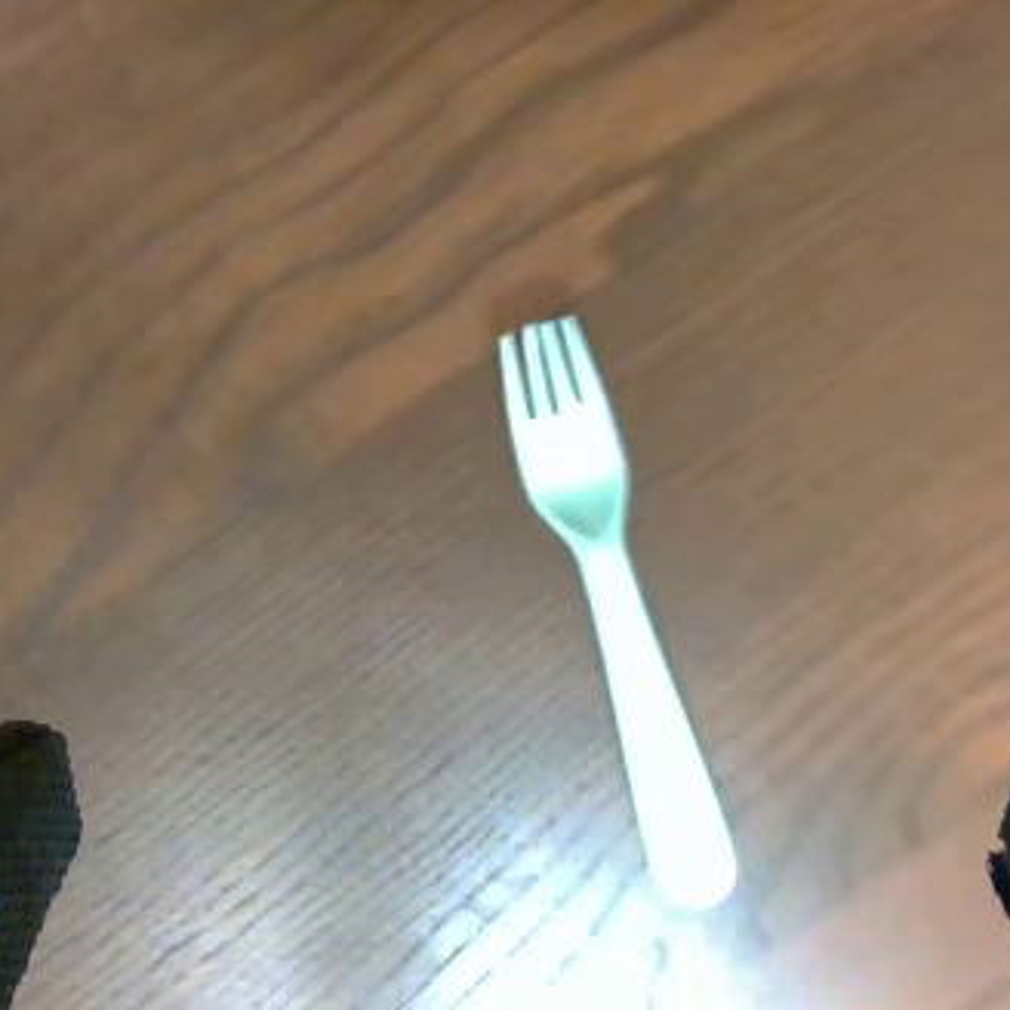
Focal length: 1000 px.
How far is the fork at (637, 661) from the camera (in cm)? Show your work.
True span ≈ 16.1 cm
Edges: (529, 328), (716, 902)
Apparent span = √((716 − 529)² + (902 − 328)²) = 604 px
Depth = focal length × true span / apparent span = 1000 × 16.1 / 604 = 26.7 cm
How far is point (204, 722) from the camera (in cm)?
25.5
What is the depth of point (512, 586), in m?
0.259
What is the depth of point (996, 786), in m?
0.276
